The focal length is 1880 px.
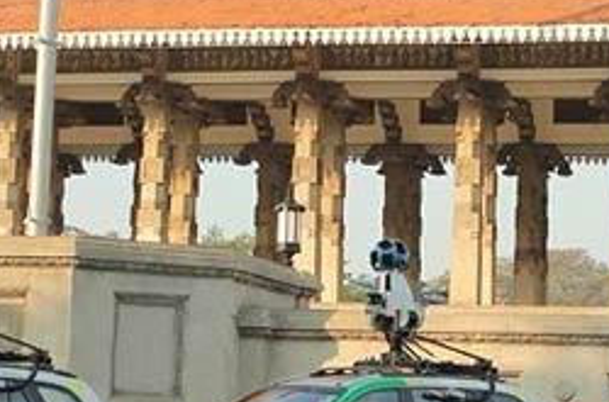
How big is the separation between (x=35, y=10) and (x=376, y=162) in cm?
1005

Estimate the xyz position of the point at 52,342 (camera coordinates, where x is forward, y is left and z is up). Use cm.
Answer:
(2066, 277, -155)

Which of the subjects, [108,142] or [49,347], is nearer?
[49,347]

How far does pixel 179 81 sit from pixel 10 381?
54.2ft

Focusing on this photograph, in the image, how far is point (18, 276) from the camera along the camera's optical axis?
21.0 m

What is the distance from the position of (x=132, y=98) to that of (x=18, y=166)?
2.32 meters

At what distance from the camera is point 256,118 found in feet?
114

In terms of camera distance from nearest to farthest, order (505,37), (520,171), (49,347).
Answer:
(49,347), (505,37), (520,171)

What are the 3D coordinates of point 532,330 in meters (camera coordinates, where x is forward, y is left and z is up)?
(21.95, -2.65, -1.50)

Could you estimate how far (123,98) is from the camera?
103ft

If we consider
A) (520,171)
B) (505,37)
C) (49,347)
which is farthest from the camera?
(520,171)

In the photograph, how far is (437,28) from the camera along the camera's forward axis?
1041 inches

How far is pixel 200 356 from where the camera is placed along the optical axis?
21503mm

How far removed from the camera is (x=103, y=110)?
117 ft

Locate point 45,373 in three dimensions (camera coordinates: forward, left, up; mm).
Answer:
(14350, 1983, -1322)

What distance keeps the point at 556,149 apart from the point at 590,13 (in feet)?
30.4

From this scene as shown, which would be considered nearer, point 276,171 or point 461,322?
point 461,322

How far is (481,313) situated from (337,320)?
171 centimetres

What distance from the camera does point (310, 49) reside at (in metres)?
28.8

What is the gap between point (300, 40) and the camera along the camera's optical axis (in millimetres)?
26807

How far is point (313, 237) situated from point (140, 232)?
278 cm

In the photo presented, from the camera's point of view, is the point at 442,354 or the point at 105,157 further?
the point at 105,157

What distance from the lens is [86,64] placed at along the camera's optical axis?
30719 mm
